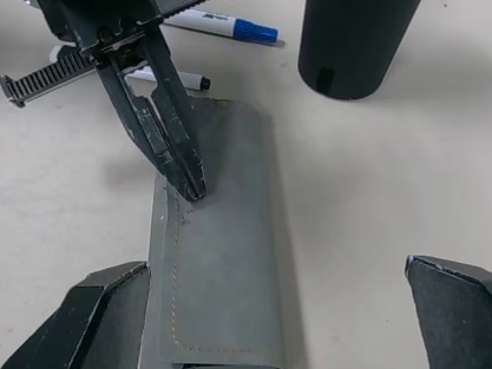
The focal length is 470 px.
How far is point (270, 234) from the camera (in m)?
0.212
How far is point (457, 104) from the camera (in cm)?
29.3
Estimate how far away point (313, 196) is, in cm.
24.9
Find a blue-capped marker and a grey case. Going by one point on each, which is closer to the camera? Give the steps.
Blue-capped marker: at (229, 26), depth ~ 32.0 cm
Grey case: at (214, 302), depth ~ 18.5 cm
Comparison: 18.5 < 32.0
Closer to the camera: grey case
